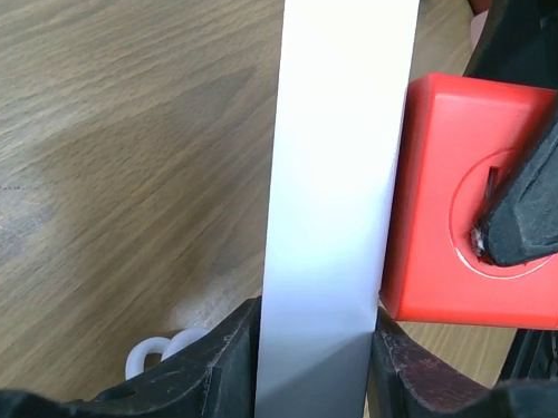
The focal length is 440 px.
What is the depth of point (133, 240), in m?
0.188
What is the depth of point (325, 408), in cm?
11.6
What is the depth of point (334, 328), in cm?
11.3
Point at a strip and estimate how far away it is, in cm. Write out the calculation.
Location: (346, 45)
Opposite edges: (269, 216), (388, 226)
Size in pixels = √((388 - 269)² + (226 - 216)²) = 119 px
True size ≈ 2.9 cm
Distance from the camera = focal length · true size / size in pixels = 440 · 2.9 / 119 = 10.7 cm
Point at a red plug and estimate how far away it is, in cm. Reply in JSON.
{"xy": [468, 125], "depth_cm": 9.6}
